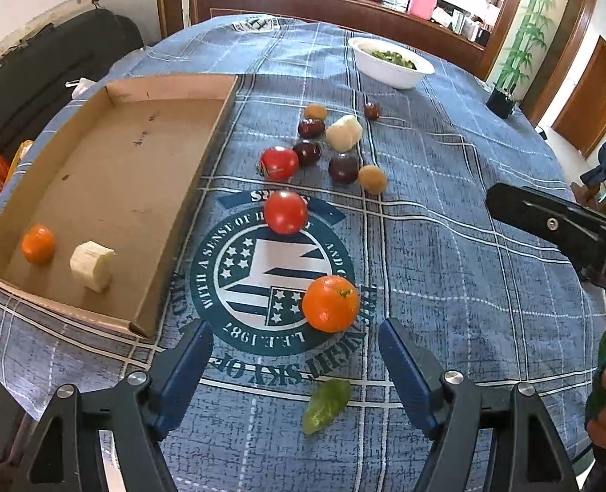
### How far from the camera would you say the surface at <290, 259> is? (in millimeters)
202 mm.

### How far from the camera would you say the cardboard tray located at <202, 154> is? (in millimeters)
200 mm.

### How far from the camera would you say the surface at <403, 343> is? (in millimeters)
90 mm.

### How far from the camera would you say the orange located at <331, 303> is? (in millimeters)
159 mm.

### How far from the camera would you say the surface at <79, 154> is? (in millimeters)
232 mm.

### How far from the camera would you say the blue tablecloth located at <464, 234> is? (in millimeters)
237 mm.

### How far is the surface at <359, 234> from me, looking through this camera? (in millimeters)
222 mm.

